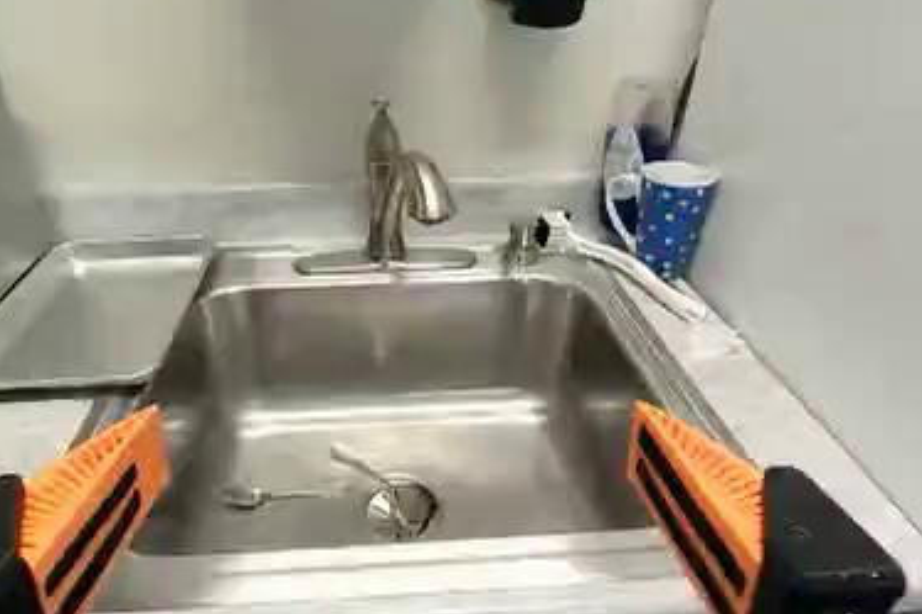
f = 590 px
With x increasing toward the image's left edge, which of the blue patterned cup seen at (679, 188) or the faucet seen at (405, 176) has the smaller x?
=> the blue patterned cup
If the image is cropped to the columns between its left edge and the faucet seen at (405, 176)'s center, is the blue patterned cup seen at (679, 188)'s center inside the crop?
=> no
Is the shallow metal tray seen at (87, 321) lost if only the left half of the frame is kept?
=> no
